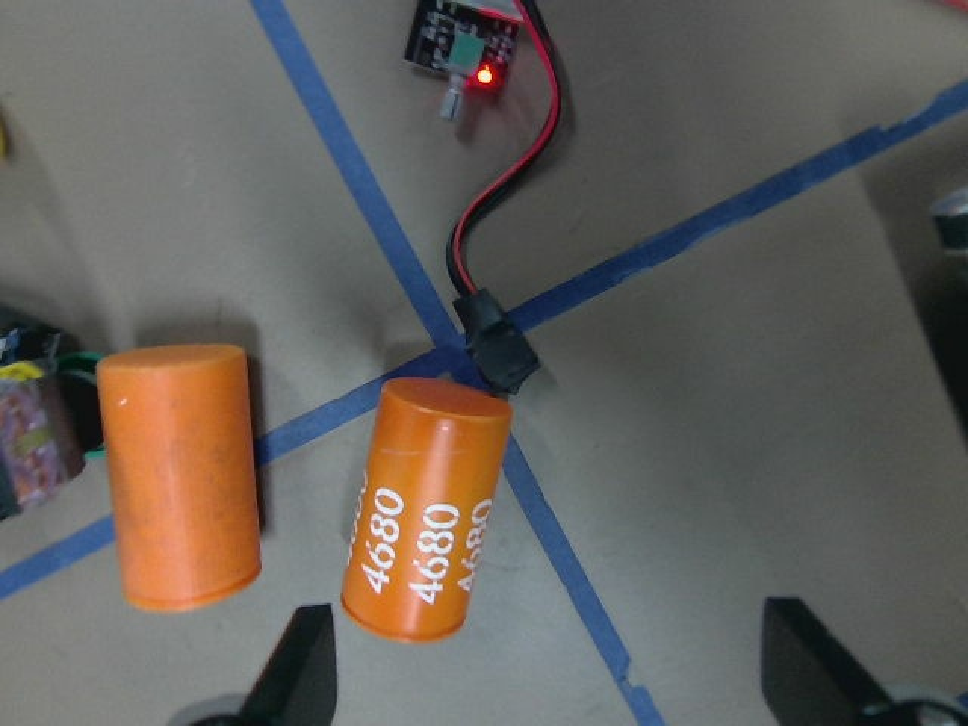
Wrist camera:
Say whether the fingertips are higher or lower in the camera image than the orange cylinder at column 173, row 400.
lower
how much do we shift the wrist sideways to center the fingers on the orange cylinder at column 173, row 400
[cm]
11.3 cm left
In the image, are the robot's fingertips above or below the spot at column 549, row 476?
below
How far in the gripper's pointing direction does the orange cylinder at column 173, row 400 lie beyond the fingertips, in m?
0.066 m
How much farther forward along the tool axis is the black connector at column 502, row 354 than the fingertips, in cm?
9.4 cm
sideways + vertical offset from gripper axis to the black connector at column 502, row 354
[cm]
0.8 cm left, 5.1 cm up
